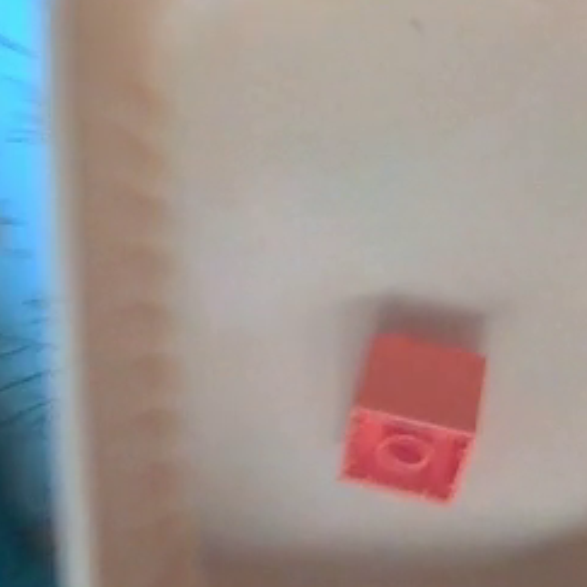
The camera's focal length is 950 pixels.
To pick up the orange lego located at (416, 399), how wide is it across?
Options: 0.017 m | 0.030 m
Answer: 0.030 m
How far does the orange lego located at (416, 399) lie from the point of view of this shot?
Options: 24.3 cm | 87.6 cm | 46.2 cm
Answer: 24.3 cm
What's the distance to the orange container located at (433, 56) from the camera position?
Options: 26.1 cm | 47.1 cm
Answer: 26.1 cm
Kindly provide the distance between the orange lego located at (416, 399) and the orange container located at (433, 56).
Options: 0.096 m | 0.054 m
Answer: 0.096 m
